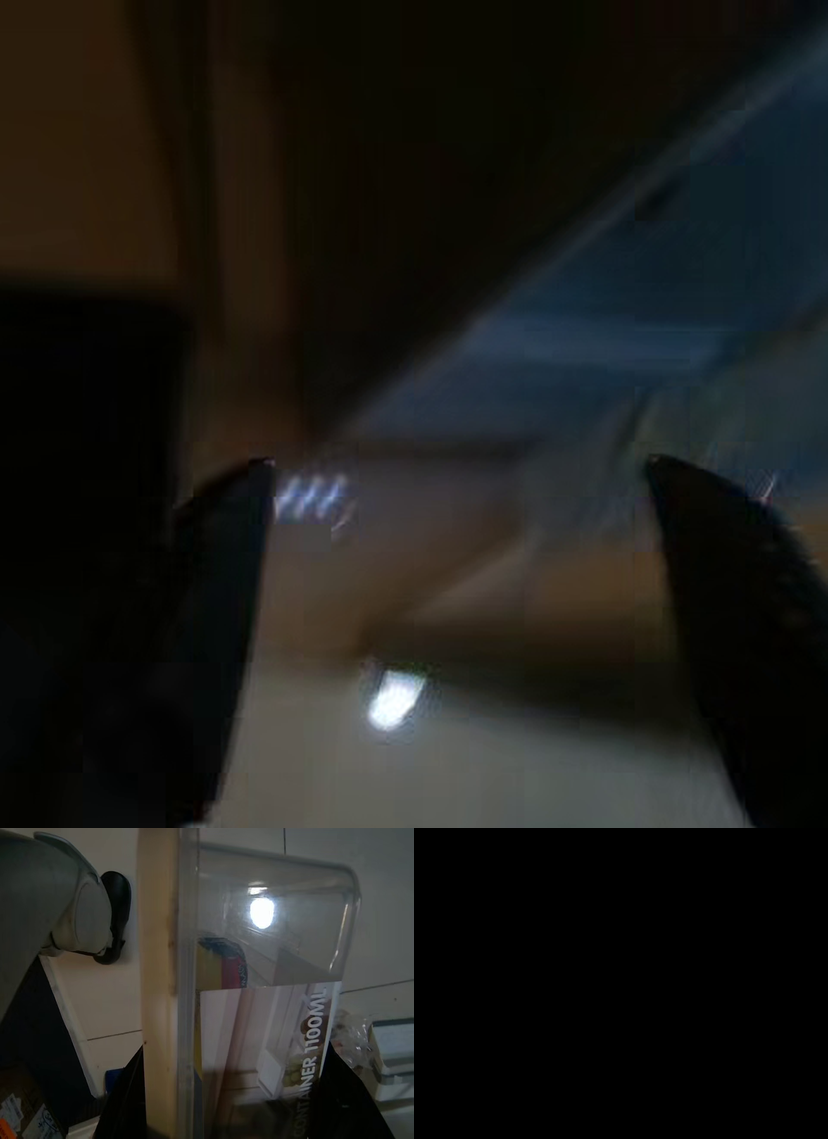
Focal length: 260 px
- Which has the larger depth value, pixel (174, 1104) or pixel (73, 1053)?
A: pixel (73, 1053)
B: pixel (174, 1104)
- A
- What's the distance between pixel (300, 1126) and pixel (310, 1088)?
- 1.4 cm
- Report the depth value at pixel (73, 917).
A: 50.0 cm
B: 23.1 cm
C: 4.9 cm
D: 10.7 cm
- B
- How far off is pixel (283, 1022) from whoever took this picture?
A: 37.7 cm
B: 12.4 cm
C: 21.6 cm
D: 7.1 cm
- D
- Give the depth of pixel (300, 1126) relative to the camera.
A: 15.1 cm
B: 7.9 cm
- B
